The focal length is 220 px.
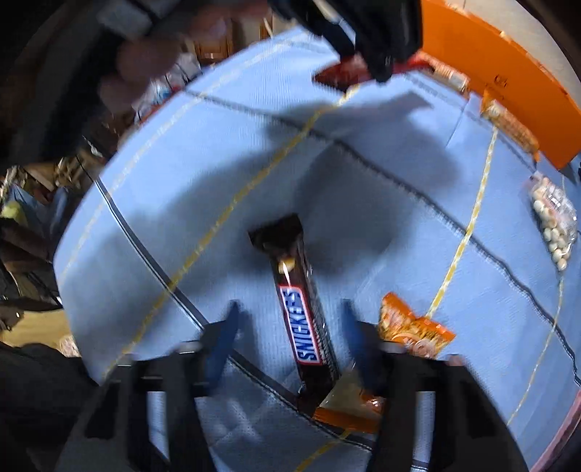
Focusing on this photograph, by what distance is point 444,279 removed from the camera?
0.407ft

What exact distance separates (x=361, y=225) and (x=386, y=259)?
2.7cm

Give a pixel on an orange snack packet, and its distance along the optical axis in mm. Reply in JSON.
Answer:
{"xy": [414, 329], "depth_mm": 104}

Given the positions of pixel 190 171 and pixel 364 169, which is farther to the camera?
pixel 190 171

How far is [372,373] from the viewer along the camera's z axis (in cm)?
6.9

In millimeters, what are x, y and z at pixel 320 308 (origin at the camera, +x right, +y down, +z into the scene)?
(17, 37, 130)

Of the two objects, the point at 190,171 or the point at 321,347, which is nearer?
the point at 321,347

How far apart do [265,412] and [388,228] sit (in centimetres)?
14.6

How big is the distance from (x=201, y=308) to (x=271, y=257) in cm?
6.2

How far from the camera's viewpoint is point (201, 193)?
0.17m

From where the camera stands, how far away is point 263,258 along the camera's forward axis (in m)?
0.14

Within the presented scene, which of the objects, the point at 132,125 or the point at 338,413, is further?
the point at 132,125

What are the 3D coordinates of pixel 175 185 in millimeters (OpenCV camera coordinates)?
(-102, -54, 172)

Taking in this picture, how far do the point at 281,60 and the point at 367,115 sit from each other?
151 millimetres

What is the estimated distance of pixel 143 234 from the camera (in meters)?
0.16

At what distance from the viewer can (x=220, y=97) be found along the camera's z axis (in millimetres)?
201

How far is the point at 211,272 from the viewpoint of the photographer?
0.14 metres

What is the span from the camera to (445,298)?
0.396ft
